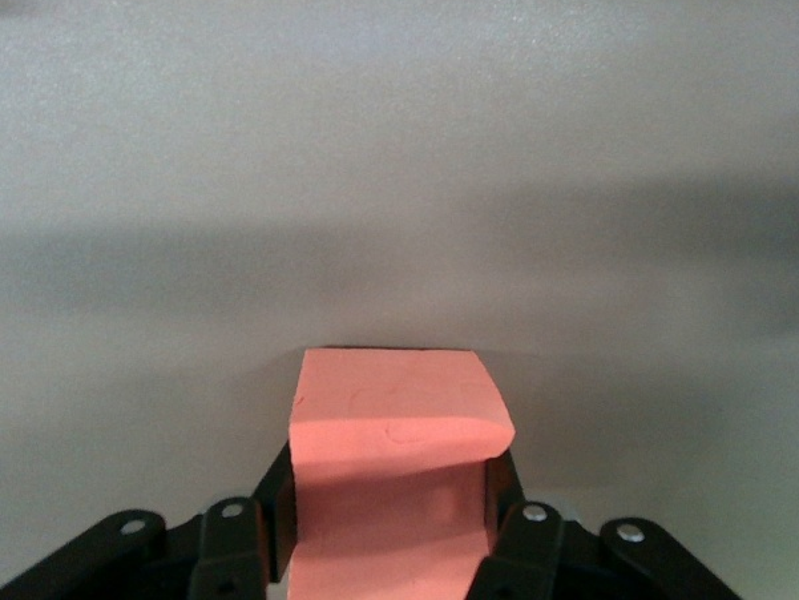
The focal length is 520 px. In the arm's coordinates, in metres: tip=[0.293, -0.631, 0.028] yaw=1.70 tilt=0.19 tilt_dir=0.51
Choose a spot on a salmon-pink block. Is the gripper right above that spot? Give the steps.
Salmon-pink block: pixel (396, 474)
Going straight down, the gripper lands at: (397, 481)
Gap right in the picture ≈ 0.000 m
Gap up in the picture ≈ 0.018 m
Picture right, in the arm's axes = (cos(yaw), sin(yaw)) = (cos(1.70), sin(1.70)) = (-0.129, 0.992)
Picture up, in the arm's axes = (-sin(yaw), cos(yaw)) = (-0.992, -0.129)
Move = gap right × picture right + gap up × picture up = 0.000 × (-0.129, 0.992) + 0.018 × (-0.992, -0.129) = (-0.018, -0.002) m
Goal = tip + move = (0.293, -0.631) + (-0.018, -0.002) = (0.275, -0.633) m
Distance to move = √((-0.018)² + (-0.002)²) = 0.018 m
Lined up (within 0.02 m)? 0.018 < 0.02, so yes
